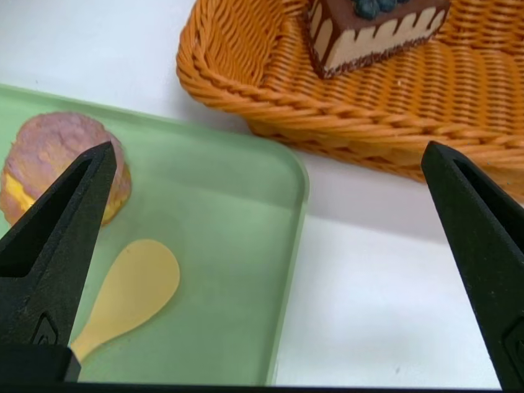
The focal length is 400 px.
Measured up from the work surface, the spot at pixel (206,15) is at 4 inches.
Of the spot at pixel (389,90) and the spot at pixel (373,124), the spot at pixel (389,90) is lower.
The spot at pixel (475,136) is 4 inches above the work surface.
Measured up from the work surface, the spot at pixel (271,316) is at 0 inches.
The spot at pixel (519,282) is 7 inches above the work surface.
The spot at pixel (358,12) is 3 inches above the work surface.
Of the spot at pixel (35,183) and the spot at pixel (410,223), the spot at pixel (35,183) is higher.
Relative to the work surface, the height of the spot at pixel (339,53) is 2 inches.
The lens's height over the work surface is 10 inches.
